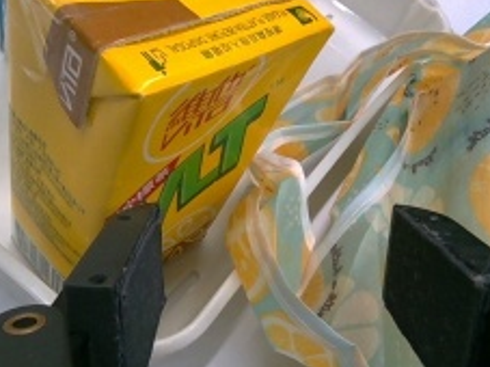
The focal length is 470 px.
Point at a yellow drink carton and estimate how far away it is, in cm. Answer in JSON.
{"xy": [141, 115], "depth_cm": 8.7}
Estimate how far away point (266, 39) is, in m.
0.103
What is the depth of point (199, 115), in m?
0.108
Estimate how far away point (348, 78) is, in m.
0.212
